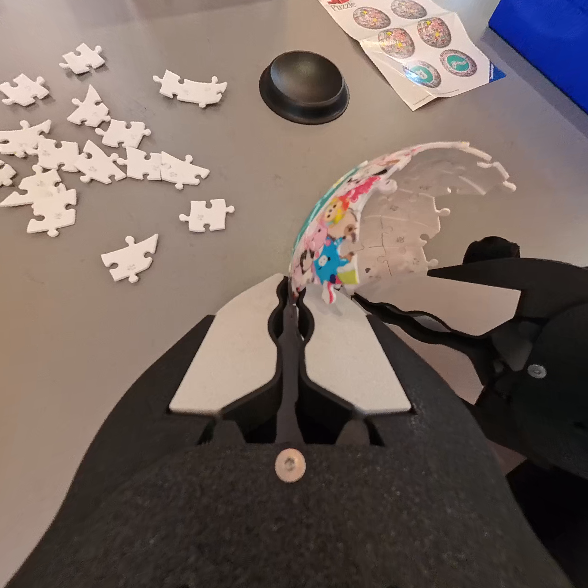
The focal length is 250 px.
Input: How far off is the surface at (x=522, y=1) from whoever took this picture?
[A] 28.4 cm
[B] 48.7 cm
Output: [A]
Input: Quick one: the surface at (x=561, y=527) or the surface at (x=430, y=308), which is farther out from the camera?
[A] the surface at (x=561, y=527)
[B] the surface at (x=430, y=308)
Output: [A]
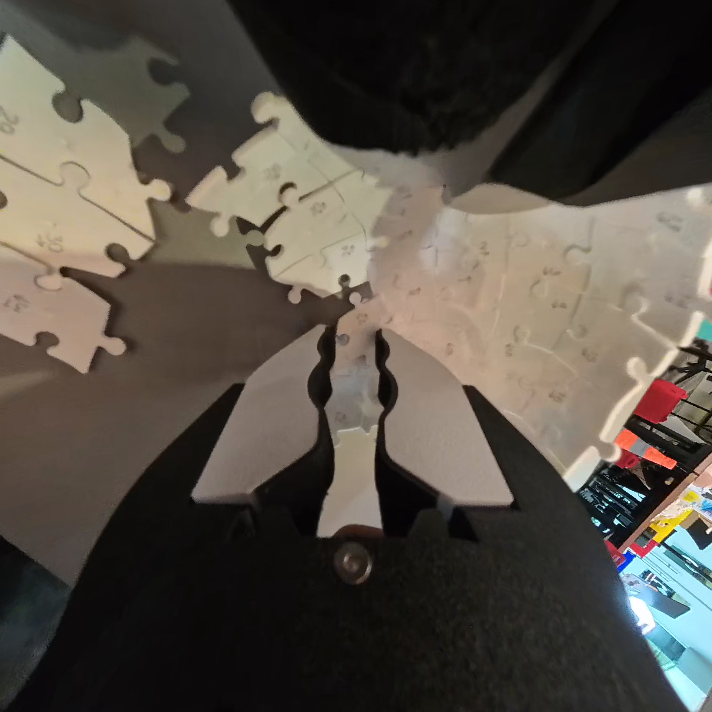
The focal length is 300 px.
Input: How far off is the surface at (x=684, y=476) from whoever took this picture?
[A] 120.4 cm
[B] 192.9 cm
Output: [B]
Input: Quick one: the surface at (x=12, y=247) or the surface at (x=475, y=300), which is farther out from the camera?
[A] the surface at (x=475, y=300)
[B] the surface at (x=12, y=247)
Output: [A]
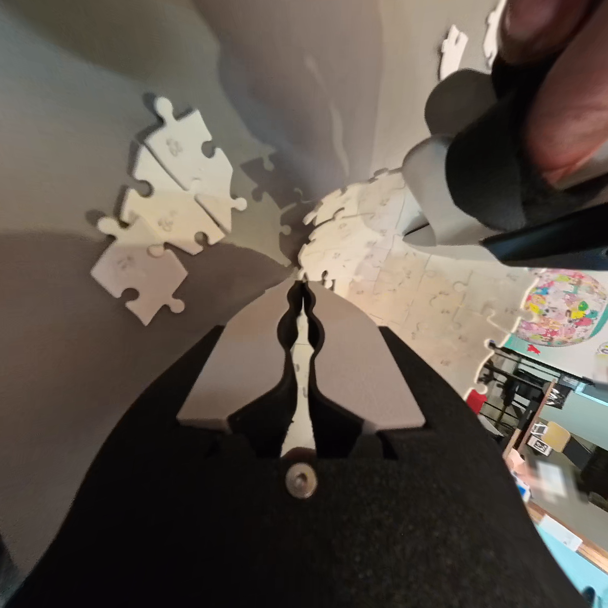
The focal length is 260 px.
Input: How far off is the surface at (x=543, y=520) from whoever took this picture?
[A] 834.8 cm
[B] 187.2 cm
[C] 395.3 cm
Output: [C]
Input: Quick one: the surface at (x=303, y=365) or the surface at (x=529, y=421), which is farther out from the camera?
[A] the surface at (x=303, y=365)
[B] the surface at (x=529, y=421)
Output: [B]
